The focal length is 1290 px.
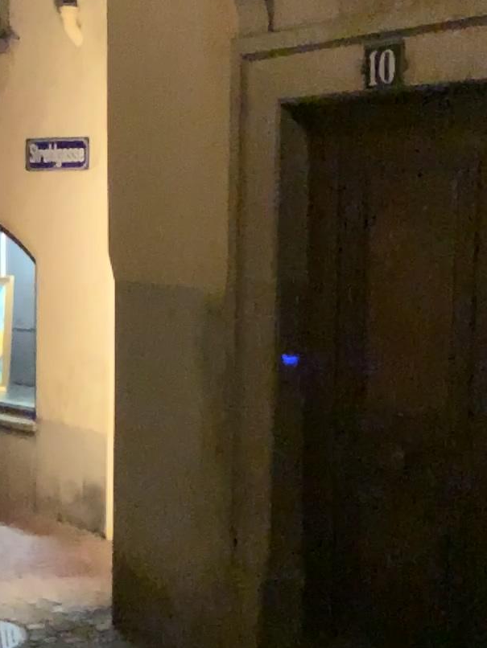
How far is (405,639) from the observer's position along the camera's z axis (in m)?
4.93

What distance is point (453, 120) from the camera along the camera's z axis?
4.57m

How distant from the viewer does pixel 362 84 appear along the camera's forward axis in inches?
187

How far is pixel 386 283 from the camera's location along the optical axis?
4.87 metres
